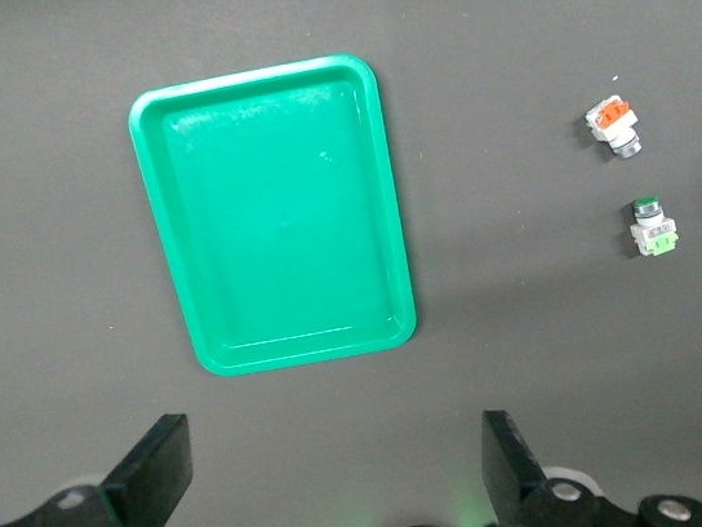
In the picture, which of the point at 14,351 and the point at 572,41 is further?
the point at 14,351

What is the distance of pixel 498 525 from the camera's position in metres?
0.087

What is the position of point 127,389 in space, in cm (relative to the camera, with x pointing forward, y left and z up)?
(64.8, 28.5, -16.0)

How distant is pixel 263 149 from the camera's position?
560 mm

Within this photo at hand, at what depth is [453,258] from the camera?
23.32 inches

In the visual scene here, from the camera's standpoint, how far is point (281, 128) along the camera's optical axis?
0.554 meters

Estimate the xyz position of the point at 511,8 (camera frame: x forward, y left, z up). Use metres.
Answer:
(0.517, -0.170, 0.270)

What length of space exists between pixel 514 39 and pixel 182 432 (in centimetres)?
52.7

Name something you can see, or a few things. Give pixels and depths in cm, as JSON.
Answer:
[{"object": "green tray", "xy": [275, 212], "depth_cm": 57.9}]

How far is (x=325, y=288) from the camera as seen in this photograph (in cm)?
60.3

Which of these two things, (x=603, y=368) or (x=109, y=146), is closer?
(x=109, y=146)

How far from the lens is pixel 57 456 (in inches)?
26.63

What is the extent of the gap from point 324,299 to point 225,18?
0.328 meters

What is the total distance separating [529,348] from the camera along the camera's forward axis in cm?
62.2

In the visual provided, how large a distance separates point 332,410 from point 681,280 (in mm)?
465

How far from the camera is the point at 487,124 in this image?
55.0 centimetres

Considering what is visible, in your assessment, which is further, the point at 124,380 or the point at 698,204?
the point at 124,380

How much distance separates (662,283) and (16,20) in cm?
78.9
